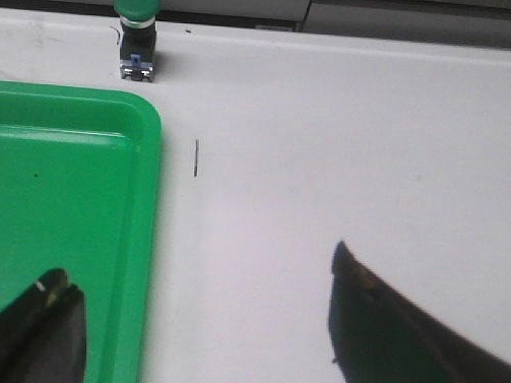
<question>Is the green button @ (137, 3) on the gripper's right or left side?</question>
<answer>Left</answer>
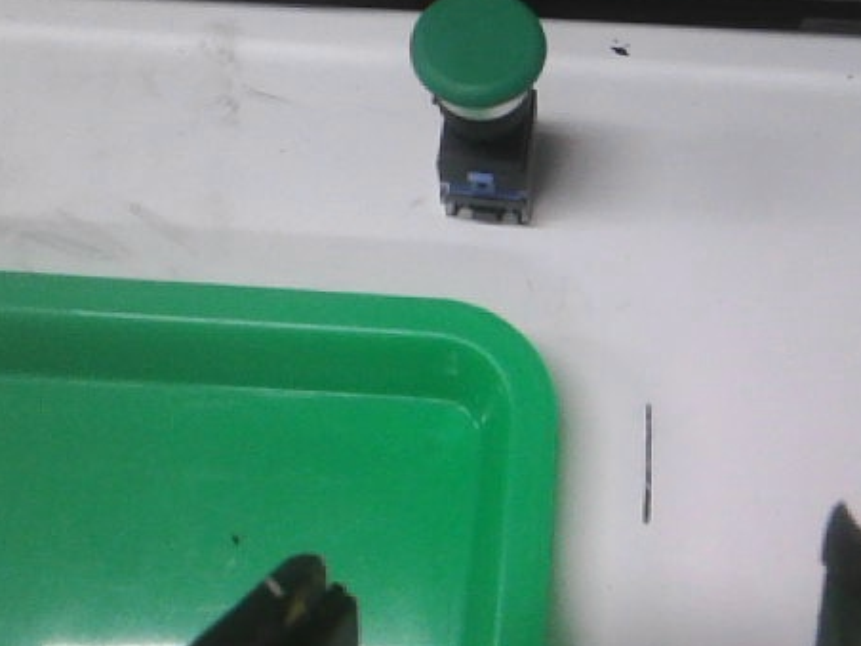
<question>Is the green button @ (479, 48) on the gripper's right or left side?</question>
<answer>Left</answer>
